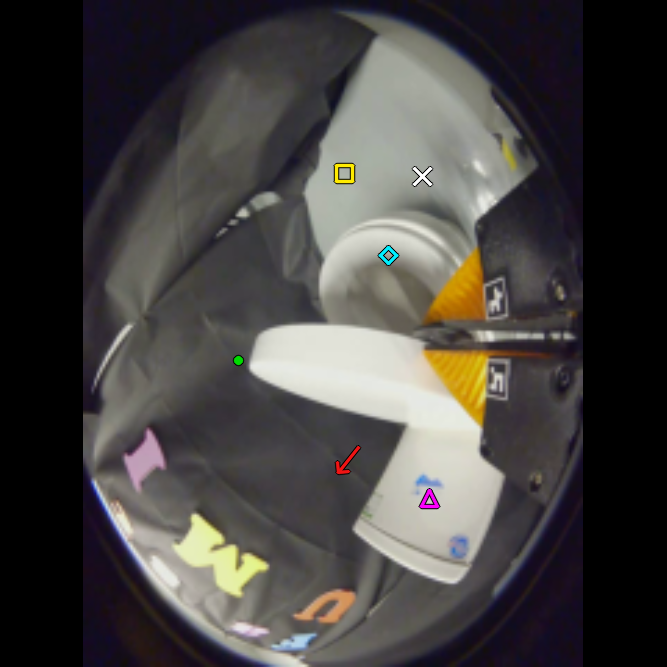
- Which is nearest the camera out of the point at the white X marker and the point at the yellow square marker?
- Pretty sure it's the point at the white X marker.
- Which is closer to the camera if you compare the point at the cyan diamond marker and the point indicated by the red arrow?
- Should be the point at the cyan diamond marker.
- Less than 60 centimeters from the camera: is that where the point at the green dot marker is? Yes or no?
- No
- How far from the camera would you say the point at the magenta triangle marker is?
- About 31.6 centimeters.
